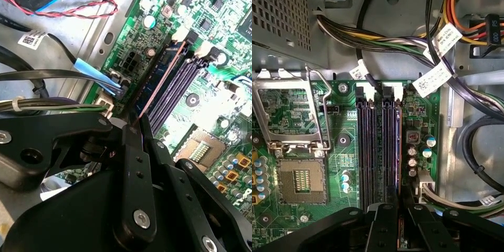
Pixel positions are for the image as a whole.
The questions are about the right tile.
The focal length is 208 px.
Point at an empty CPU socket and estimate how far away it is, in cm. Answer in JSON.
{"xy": [300, 181], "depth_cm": 18.1}
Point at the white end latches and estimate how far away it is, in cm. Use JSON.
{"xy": [365, 92], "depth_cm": 15.0}
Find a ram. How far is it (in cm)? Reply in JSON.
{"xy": [399, 158], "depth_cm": 16.2}
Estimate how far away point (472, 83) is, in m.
0.135
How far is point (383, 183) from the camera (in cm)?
17.3
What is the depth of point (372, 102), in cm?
15.4
